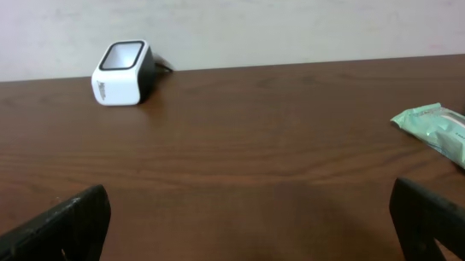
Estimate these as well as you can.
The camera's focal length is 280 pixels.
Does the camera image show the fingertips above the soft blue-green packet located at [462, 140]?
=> No
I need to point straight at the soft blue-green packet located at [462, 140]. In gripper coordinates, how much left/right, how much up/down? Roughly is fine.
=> Right: 245 millimetres / down: 93 millimetres
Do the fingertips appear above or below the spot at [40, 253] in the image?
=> Above
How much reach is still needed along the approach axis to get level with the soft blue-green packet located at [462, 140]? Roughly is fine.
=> 196 millimetres
